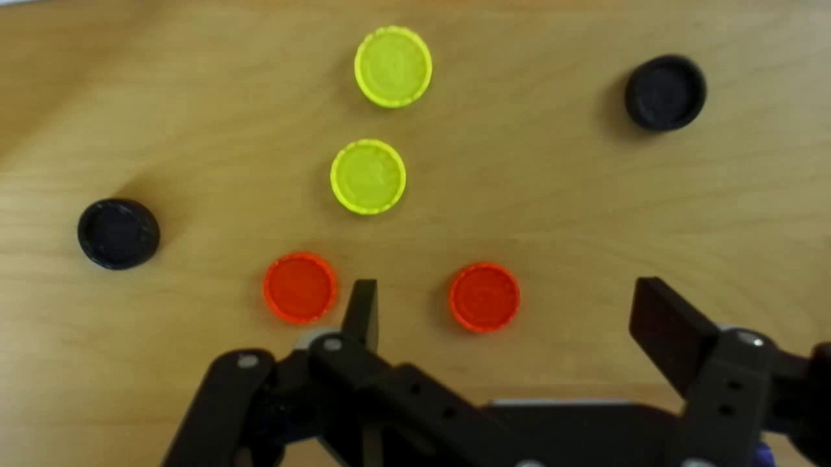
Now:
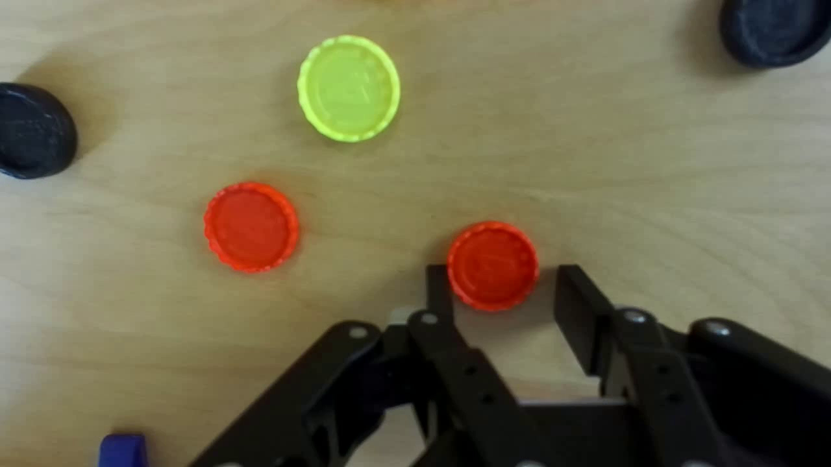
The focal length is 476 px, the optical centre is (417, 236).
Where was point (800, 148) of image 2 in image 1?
[701, 183]
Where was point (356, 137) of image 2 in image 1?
[376, 210]
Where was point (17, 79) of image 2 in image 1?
[114, 195]
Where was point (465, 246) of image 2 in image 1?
[461, 283]
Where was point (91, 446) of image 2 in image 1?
out of view
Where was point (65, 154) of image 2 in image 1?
[151, 247]
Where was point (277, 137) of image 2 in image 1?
[315, 216]
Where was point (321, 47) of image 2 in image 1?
[345, 149]
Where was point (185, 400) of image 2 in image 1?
hidden
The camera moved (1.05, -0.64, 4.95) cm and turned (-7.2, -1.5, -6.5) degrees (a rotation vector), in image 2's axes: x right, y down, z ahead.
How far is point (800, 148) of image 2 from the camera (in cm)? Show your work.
Match in image 1: (701, 183)
Lens distortion: small
Corrected for the turn = (701, 183) rotated by (7.2, 1.5, 6.5) degrees = (731, 155)
Parallax in x = 731 - 800 = -69 px
Pixels from centre = 731 - 417 = 314 px
Depth = (focal length × move right - pixels from centre × move ahead) / parallax = (476 × 1.05 - 314 × 4.95) / (-69) = (499.8 - 1554.3) / (-69) = -1054.5 / (-69) = 15.3 cm
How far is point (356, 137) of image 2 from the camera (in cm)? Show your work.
Match in image 1: (376, 210)
Lens distortion: small
Corrected for the turn = (376, 210) rotated by (7.2, 1.5, 6.5) degrees = (395, 146)
Parallax in x = 395 - 356 = 39 px
Pixels from centre = 395 - 417 = -22 px
Depth = (focal length × move right - pixels from centre × move ahead) / parallax = (476 × 1.05 - (-22) × 4.95) / 39 = (499.8 - (-108.9)) / 39 = 608.7 / 39 = 15.6 cm
